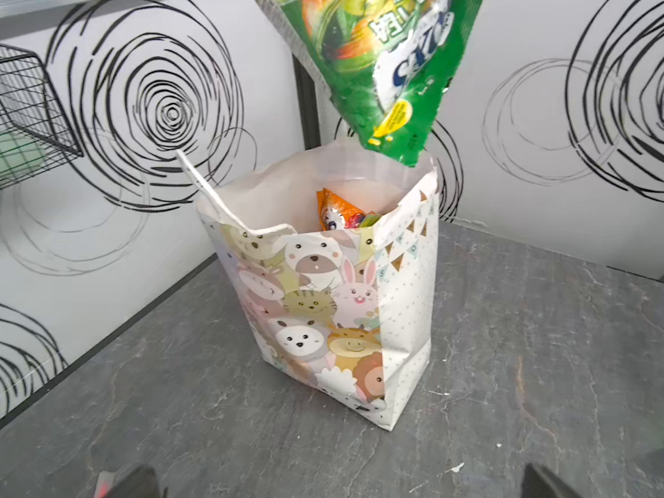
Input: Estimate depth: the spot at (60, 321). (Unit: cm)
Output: About 58.6 cm
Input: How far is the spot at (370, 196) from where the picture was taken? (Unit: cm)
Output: About 46.4 cm
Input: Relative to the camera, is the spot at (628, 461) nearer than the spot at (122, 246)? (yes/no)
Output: Yes
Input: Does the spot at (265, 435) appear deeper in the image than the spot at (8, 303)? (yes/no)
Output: No
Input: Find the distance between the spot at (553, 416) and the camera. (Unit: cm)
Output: About 43.7 cm
